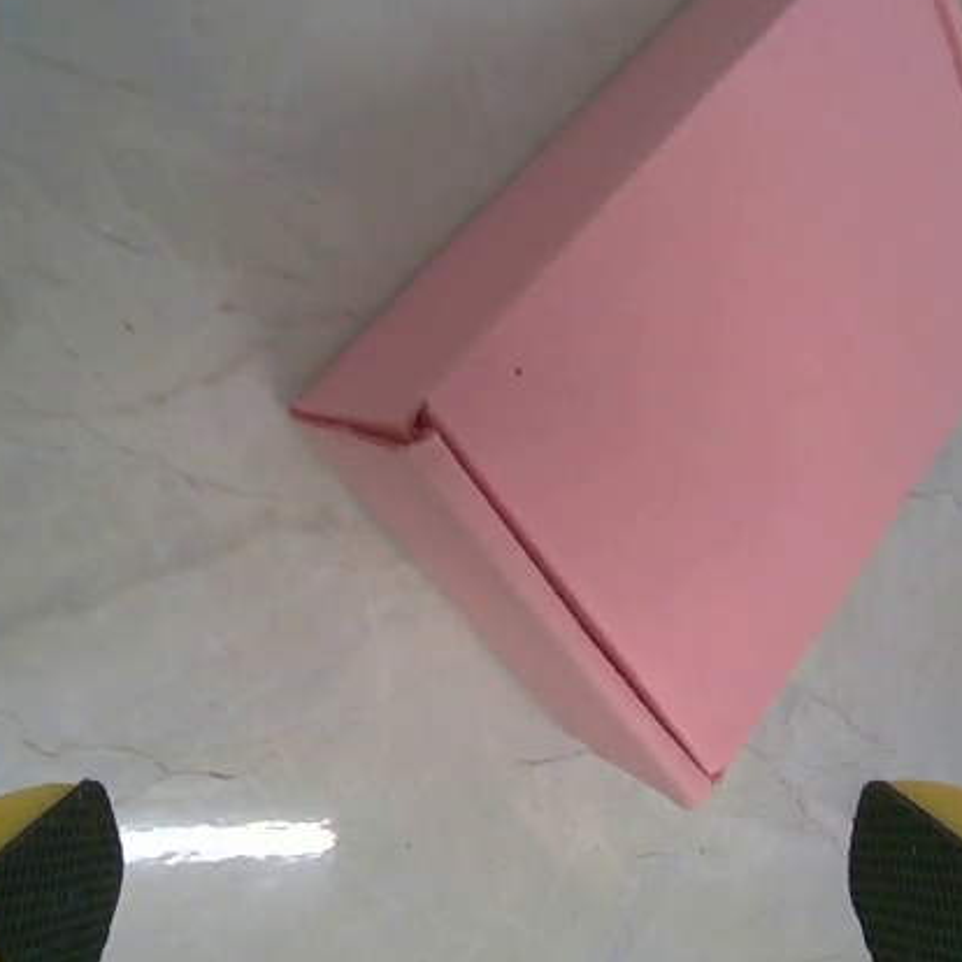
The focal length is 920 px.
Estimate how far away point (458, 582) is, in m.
0.166
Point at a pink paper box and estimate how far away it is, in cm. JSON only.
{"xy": [644, 419], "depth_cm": 14.8}
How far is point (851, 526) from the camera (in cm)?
18.7
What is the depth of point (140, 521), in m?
0.146
